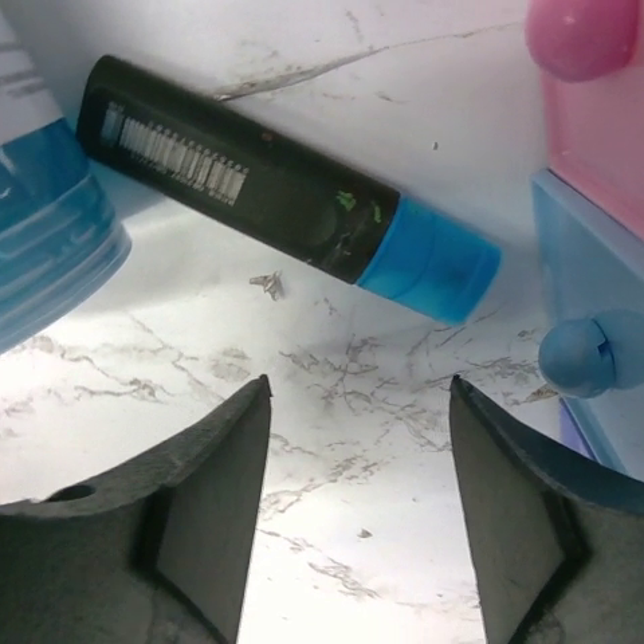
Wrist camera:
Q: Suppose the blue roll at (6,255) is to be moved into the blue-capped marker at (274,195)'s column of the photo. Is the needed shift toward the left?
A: No.
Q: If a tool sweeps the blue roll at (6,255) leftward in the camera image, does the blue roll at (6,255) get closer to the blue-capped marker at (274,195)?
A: No.
